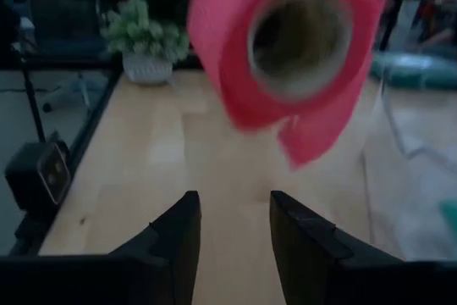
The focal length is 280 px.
Along the gripper's own axes, the roll is offset from the fingertips by 1.3 cm right, 5.6 cm up and 0.5 cm back.
